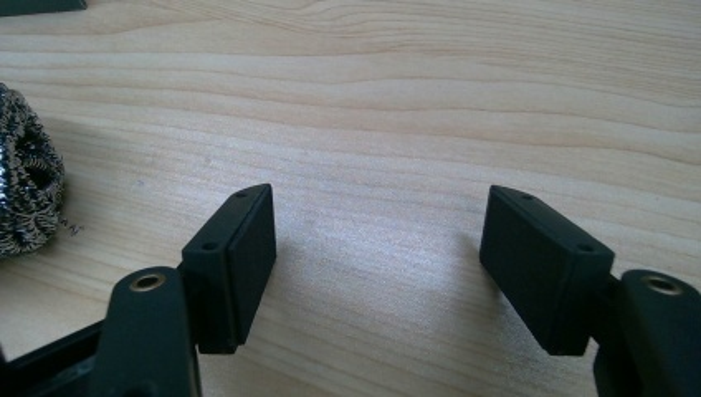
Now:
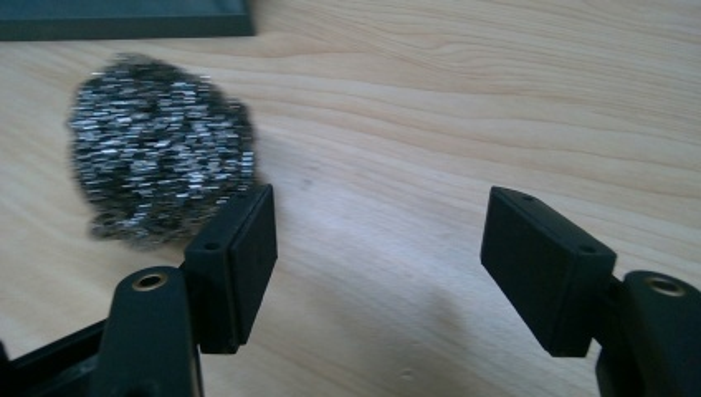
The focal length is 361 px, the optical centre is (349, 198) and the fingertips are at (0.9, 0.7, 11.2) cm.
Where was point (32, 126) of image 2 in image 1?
out of view
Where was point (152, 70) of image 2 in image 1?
out of view
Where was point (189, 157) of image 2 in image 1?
out of view
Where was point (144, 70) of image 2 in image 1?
out of view
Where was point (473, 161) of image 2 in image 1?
[343, 132]
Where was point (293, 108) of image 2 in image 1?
[127, 93]
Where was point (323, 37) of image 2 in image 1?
[169, 5]
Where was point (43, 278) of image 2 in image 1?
out of view
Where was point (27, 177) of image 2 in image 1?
out of view
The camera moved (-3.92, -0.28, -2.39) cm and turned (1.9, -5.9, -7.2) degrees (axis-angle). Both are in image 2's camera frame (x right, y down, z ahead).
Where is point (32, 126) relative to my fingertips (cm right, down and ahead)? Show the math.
In image 1: out of view, so can't triangulate
Depth by eye: about 17.1 cm
Right of the camera: about -15.2 cm
Down from the camera: about -3.4 cm
Offset = (right, down, depth) - fingertips = (-15.2, -3.4, 17.1) - (0.9, 0.7, 11.2) = (-16.1, -4.1, 5.9) cm
Would the fingertips close on that exact spot? no
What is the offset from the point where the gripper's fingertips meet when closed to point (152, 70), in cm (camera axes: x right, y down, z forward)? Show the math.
In image 1: out of view, so can't triangulate
Depth by eye: about 11.9 cm
Right of the camera = (x - centre x) * depth / focal length = (152 - 349) * 11.9 / 361 = -6.5 cm
Down from the camera = (y - centre y) * depth / focal length = (70 - 198) * 11.9 / 361 = -4.2 cm
Offset = (right, down, depth) - fingertips = (-6.5, -4.2, 11.9) - (0.9, 0.7, 11.2) = (-7.4, -4.9, 0.7) cm
Would the fingertips close on that exact spot? no
